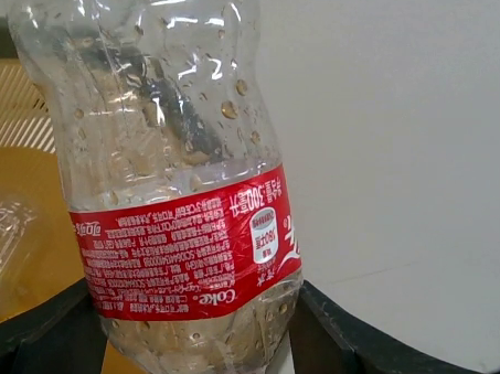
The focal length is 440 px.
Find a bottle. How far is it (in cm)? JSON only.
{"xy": [139, 55], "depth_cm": 11.6}
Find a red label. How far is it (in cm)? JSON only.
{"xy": [190, 257], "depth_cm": 11.0}
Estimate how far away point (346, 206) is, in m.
0.55
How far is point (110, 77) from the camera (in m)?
0.12
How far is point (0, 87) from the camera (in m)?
0.28
